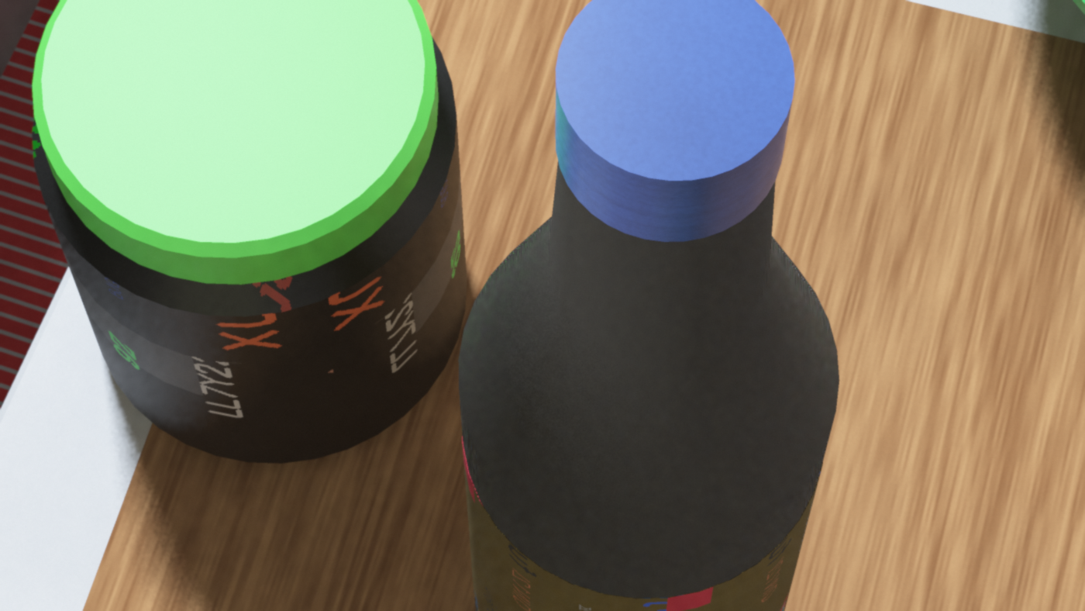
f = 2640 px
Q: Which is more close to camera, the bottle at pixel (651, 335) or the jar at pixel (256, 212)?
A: Closer: the bottle
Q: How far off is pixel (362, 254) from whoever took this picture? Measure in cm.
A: About 49 cm.
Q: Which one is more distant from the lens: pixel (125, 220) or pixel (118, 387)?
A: I'd go with pixel (118, 387).
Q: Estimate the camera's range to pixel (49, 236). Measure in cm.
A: Pixel (49, 236) sits about 126 cm away.
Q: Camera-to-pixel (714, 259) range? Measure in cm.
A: It's roughly 35 cm from the lens.
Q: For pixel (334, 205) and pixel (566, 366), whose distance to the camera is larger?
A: Looks like pixel (334, 205).
